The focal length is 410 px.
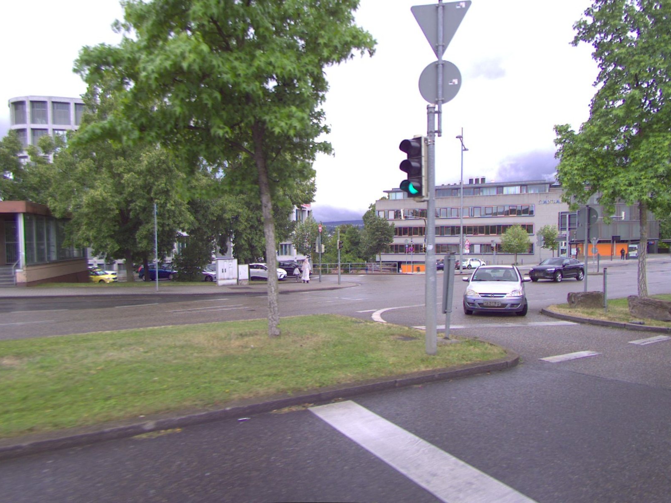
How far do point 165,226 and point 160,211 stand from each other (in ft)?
2.31

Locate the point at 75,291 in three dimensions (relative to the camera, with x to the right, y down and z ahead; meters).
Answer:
(-11.06, 1.63, 17.07)

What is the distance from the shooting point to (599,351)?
6.98m

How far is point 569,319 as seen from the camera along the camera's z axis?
1043cm

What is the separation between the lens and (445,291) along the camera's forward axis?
7.34m

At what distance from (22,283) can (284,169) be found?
59.8 ft

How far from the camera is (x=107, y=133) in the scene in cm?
601

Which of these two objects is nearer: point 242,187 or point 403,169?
point 403,169

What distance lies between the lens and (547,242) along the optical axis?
65.1m

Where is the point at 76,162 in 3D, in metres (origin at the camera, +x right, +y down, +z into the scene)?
(-12.46, -4.14, 19.33)

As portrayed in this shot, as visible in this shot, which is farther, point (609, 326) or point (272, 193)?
point (609, 326)

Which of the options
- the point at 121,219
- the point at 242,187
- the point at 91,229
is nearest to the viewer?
the point at 242,187

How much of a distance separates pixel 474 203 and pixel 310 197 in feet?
190

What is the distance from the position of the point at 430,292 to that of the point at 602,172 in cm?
870

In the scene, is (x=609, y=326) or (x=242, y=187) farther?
(x=609, y=326)

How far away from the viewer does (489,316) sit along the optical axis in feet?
35.8

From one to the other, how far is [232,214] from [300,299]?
14.7 metres

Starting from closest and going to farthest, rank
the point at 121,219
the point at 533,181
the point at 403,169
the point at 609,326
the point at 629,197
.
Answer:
the point at 403,169 < the point at 609,326 < the point at 629,197 < the point at 121,219 < the point at 533,181

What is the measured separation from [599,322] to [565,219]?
3282 centimetres

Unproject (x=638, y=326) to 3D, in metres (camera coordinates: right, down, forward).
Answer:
(6.70, 1.60, 9.46)

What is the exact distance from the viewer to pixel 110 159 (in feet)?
66.4

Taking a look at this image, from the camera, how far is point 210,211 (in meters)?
23.4

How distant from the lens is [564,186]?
1394 centimetres
